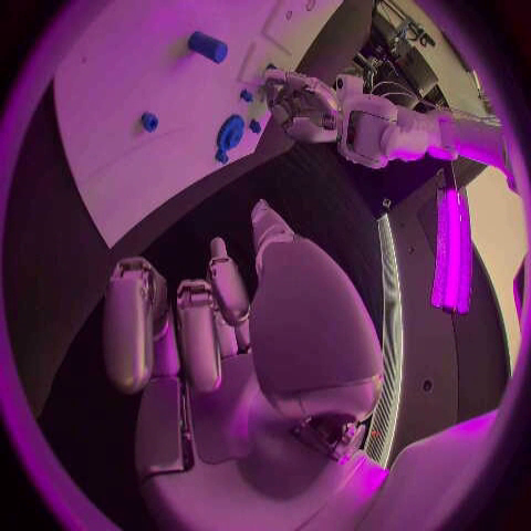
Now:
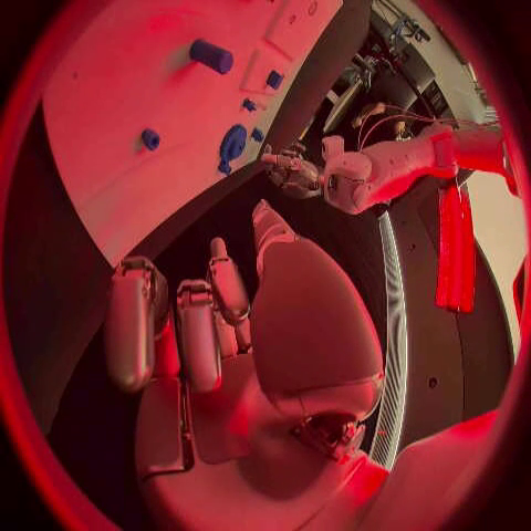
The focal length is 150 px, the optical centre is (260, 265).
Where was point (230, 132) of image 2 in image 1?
[228, 121]
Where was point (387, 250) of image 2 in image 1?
[385, 252]
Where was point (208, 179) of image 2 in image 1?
[206, 167]
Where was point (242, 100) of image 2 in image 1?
[240, 90]
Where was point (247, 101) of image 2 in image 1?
[244, 92]
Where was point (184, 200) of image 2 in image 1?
[181, 185]
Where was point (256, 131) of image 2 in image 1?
[254, 122]
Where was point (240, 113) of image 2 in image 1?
[238, 103]
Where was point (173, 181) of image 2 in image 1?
[170, 165]
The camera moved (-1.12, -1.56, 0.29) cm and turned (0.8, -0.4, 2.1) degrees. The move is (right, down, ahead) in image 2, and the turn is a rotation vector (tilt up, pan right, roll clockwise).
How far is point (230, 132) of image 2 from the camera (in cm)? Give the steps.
Match in image 1: (228, 121)
Lens distortion: too large to triangulate
Depth by eye ≈ 20.5 cm
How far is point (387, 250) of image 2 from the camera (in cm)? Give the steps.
Match in image 1: (385, 252)
Lens distortion: too large to triangulate
Depth by eye ≈ 202.4 cm
